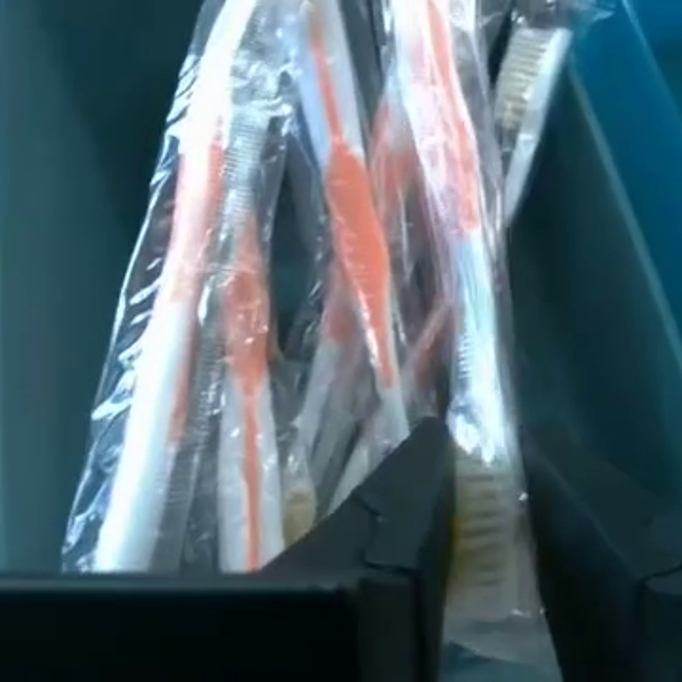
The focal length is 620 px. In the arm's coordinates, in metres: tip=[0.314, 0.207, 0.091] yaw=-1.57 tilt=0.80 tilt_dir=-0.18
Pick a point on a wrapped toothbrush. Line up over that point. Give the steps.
Wrapped toothbrush: at (474, 497)
Where the gripper would land: (479, 452)
Offset right in the picture ≈ -0.005 m
Offset up in the picture ≈ -0.011 m
Picture right, in the arm's axes = (cos(yaw), sin(yaw)) = (cos(-1.57), sin(-1.57)) = (0.001, -1.000)
Picture up, in the arm's axes = (-sin(yaw), cos(yaw)) = (1.000, 0.001)
Move = offset right × picture right + offset up × picture up = -0.005 × (0.001, -1.000) + (-0.011) × (1.000, 0.001) = (-0.011, 0.005) m
Goal = tip + move = (0.314, 0.207) + (-0.011, 0.005) = (0.303, 0.212) m
Distance to move = √((-0.011)² + 0.005²) = 0.012 m
Lined up before the move (within 0.02 m)? 0.012 < 0.02, so yes
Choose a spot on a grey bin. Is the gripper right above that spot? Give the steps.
Grey bin: at (42, 285)
Where the gripper would land: (479, 452)
Offset right in the picture ≈ -0.085 m
Offset up in the picture ≈ 0.034 m
Picture right, in the arm's axes = (cos(yaw), sin(yaw)) = (cos(-1.57), sin(-1.57)) = (0.001, -1.000)
Picture up, in the arm's axes = (-sin(yaw), cos(yaw)) = (1.000, 0.001)
Move = offset right × picture right + offset up × picture up = -0.085 × (0.001, -1.000) + 0.034 × (1.000, 0.001) = (0.034, 0.085) m
Goal = tip + move = (0.314, 0.207) + (0.034, 0.085) = (0.348, 0.292) m
Distance to move = √(0.034² + 0.085²) = 0.092 m
Lined up (within 0.02 m)? 0.092 ≥ 0.02, so no
